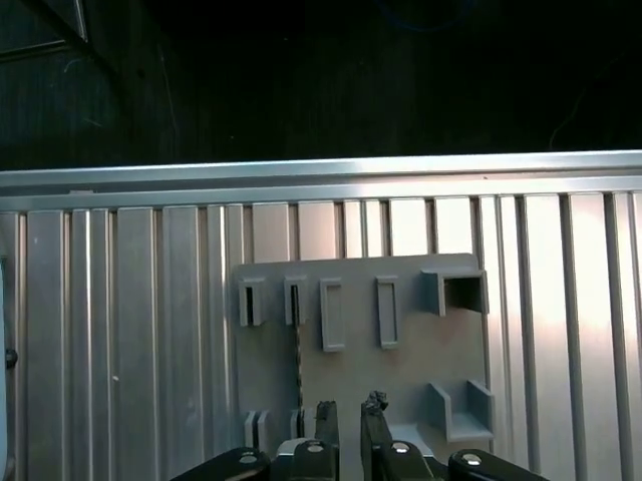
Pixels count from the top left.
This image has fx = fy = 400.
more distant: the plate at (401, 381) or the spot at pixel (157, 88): The spot at pixel (157, 88)
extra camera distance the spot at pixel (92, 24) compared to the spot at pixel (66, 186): 80 cm
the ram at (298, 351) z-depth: 33 cm
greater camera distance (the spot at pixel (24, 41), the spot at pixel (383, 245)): The spot at pixel (24, 41)
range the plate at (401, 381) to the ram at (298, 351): 9 cm
